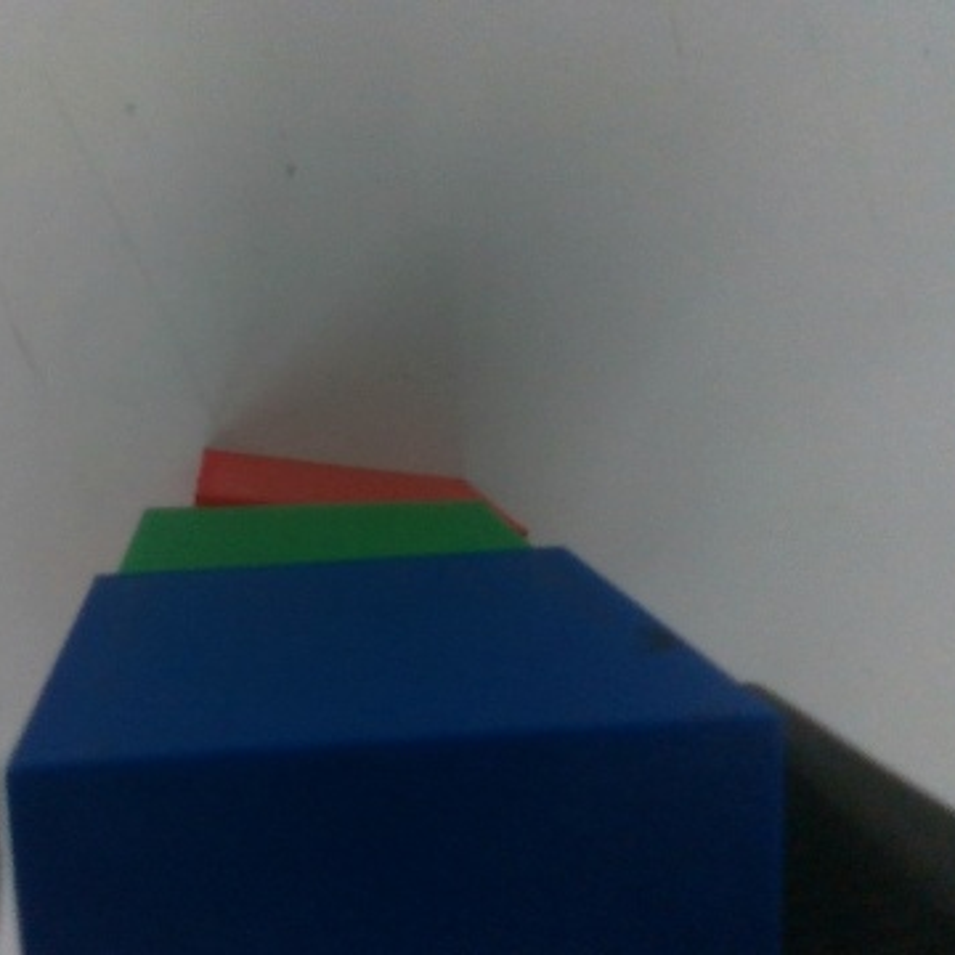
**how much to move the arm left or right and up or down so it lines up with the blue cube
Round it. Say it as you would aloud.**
Right: zero centimetres / up: two centimetres.

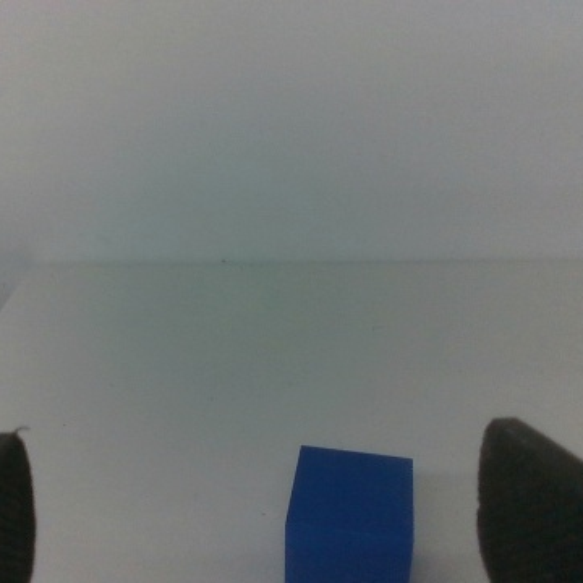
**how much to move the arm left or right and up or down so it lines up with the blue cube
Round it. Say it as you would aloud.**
Right: four centimetres / down: twelve centimetres.

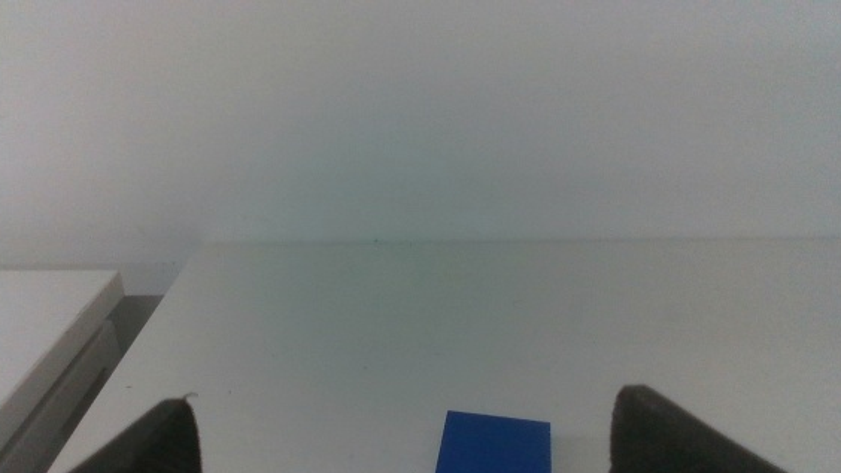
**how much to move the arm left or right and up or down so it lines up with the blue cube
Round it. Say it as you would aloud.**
Right: five centimetres / down: twelve centimetres.

